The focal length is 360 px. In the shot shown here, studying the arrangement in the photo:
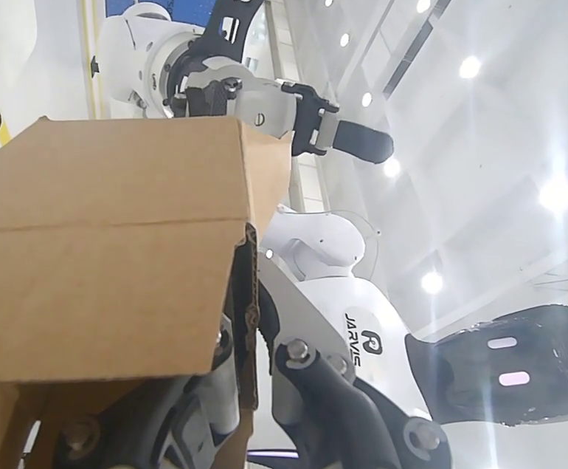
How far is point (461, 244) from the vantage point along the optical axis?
447.2 centimetres

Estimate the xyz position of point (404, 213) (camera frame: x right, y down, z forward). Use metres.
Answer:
(1.670, -0.282, 5.075)

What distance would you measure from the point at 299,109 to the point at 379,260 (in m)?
5.268

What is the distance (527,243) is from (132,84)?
449.3cm

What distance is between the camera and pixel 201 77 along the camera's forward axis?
0.783 ft

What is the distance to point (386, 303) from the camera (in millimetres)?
554

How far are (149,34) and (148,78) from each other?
0.135ft

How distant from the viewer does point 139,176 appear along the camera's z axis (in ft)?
0.283

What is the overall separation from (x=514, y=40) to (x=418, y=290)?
305.4cm

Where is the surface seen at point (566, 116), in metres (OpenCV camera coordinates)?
(2.775, -1.161, 3.626)

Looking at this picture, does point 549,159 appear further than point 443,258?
No

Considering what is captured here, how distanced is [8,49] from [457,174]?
15.909ft

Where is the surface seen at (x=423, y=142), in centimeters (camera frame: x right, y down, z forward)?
(188.0, -123.6, 500.5)

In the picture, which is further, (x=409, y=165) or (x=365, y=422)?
(x=409, y=165)

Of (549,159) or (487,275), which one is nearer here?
(549,159)

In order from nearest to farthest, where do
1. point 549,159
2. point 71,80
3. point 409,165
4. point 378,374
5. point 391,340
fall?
point 378,374 < point 391,340 < point 71,80 < point 549,159 < point 409,165

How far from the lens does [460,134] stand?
4.581 metres

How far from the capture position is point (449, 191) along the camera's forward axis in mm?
4640

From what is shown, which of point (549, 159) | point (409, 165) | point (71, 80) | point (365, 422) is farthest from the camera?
point (409, 165)

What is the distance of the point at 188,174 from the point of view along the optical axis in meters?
0.089

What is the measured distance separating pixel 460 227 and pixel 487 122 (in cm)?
123.1

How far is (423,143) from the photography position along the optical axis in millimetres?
5003

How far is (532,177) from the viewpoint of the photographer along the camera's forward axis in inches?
152.89
